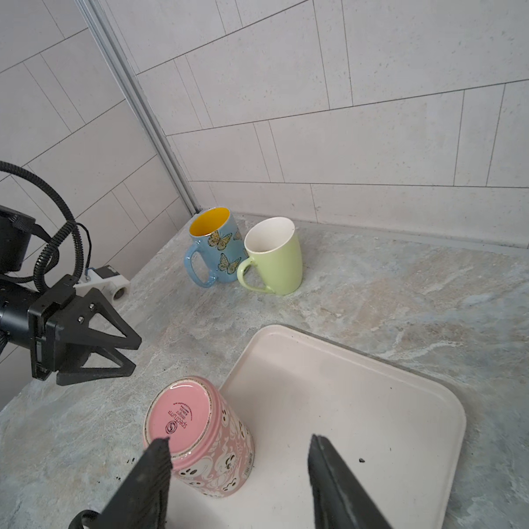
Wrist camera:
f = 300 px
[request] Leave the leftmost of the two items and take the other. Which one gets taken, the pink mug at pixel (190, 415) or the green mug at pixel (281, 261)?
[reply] the green mug
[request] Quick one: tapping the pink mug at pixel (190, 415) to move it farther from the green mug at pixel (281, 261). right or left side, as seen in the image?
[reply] right
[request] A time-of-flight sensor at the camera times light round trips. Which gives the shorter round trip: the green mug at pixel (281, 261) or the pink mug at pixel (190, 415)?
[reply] the pink mug
